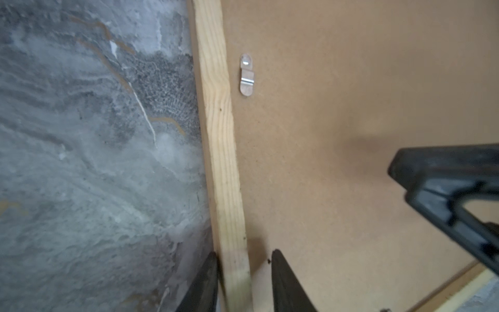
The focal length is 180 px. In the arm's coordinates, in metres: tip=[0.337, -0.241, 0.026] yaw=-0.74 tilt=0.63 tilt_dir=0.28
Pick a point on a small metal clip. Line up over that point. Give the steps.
Small metal clip: pixel (247, 62)
Spot straight below the gripper: (242, 262)
Offset right in the image ≈ 0.003 m
Offset up in the image ≈ 0.106 m
Image right, in the arm's axes = (cos(yaw), sin(yaw)) = (cos(-0.74), sin(-0.74)) = (0.738, -0.674)
Image up, in the arm's axes = (-sin(yaw), cos(yaw)) = (0.674, 0.738)
Move = offset right × image right + offset up × image up = 0.003 × (0.738, -0.674) + 0.106 × (0.674, 0.738) = (0.074, 0.076) m
New position = tip + move = (0.337, -0.241) + (0.074, 0.076) = (0.411, -0.165) m
Distance to move = √(0.074² + 0.076²) = 0.106 m
Lined up already (within 0.02 m)? 0.106 ≥ 0.02, so no
